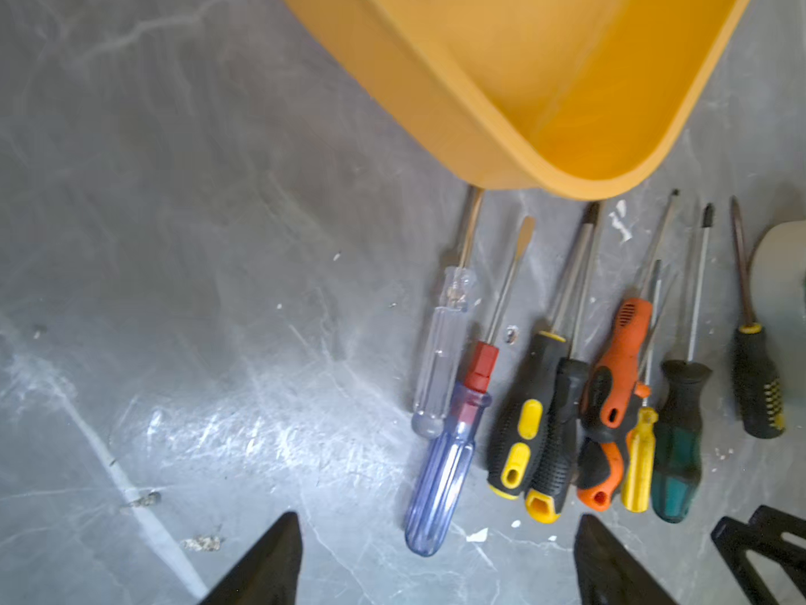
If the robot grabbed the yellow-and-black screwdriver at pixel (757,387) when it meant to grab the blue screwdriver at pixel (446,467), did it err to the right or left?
right
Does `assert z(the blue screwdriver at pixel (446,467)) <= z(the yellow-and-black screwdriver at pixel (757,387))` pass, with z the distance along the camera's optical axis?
yes
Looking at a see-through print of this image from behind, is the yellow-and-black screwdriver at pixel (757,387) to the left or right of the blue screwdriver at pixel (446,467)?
left
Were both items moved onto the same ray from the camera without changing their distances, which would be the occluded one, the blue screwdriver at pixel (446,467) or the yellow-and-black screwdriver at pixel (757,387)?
the yellow-and-black screwdriver
